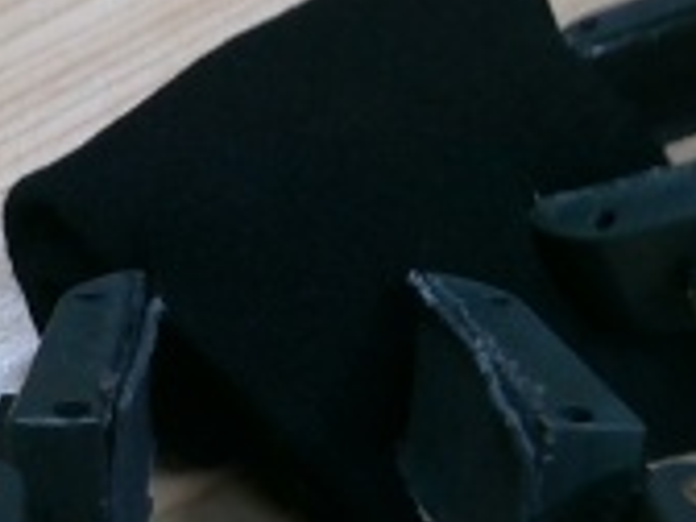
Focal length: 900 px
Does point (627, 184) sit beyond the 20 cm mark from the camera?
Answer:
nope
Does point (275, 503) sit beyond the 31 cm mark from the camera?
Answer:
nope
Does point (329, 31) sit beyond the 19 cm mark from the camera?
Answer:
nope
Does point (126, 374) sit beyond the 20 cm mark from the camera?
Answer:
nope
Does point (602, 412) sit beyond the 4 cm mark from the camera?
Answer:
yep
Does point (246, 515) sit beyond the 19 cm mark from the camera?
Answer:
nope
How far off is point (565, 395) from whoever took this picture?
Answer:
around 7.7 cm
